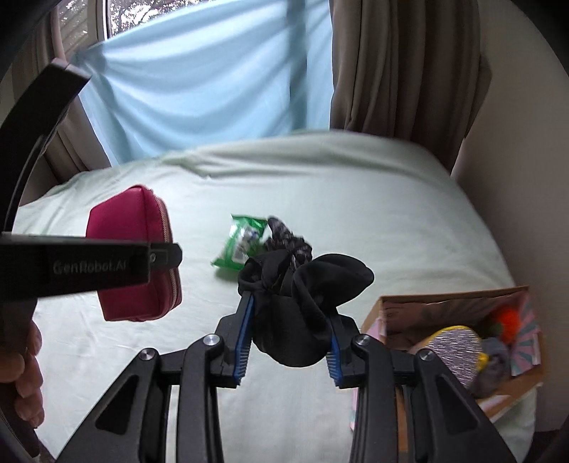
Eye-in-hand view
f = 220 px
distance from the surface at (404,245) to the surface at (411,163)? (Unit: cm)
31.1 cm.
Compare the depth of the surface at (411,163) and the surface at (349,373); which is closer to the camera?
The surface at (349,373).
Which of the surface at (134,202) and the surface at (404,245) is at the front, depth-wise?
The surface at (134,202).
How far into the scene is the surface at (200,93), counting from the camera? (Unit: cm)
68.2 cm.
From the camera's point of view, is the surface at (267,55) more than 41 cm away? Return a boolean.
True
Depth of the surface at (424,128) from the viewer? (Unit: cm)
62.5 cm.
